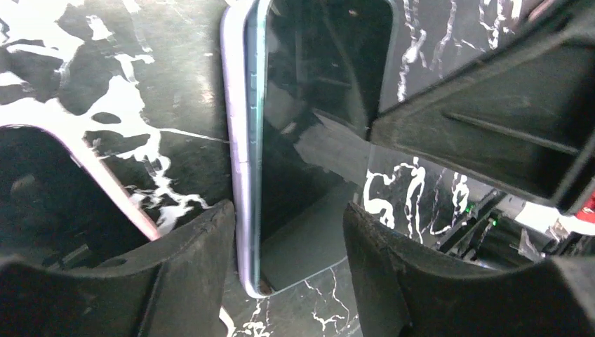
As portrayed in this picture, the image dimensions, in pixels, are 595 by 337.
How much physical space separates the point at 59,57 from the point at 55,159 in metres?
0.03

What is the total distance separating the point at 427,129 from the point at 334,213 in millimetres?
84

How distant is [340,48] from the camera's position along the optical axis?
15.2 cm

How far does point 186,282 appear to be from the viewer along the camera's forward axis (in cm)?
8.3

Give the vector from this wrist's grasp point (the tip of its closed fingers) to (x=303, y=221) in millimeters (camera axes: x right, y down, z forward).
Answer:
(9, 13, 35)

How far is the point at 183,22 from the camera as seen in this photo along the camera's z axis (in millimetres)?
110

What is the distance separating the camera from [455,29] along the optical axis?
19.7 cm

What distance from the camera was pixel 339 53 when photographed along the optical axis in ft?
0.50

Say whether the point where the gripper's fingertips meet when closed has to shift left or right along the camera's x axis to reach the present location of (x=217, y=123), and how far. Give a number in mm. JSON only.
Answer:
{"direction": "left", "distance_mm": 30}

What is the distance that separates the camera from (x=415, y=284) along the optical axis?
6.3cm

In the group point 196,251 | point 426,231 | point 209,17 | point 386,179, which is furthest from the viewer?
point 426,231

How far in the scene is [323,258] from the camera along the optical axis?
209mm

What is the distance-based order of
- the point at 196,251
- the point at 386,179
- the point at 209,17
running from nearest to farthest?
the point at 196,251 → the point at 209,17 → the point at 386,179

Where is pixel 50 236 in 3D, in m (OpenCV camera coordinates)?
(-0.081, 0.022, 0.101)

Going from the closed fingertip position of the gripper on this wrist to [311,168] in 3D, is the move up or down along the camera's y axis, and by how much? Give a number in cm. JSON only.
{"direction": "up", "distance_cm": 1.9}

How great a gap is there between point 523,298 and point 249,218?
129 mm

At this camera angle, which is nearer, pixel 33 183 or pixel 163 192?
pixel 33 183

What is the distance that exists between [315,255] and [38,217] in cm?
15.0

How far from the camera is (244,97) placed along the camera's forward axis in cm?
13.1

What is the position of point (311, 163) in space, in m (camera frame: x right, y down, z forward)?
(0.011, -0.005, 0.170)

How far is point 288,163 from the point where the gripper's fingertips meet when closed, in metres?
0.03

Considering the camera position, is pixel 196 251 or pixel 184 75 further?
pixel 184 75

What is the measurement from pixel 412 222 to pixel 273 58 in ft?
0.64

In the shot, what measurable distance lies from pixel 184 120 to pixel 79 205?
0.158ft

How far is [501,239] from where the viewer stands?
12.71 inches

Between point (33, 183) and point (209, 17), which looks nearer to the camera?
point (33, 183)

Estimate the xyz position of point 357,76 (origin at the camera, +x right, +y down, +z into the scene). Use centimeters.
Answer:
(3.6, -5.2, 16.5)
